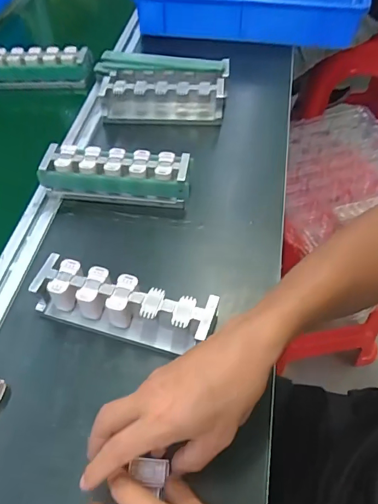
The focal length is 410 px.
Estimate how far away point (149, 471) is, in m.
0.352
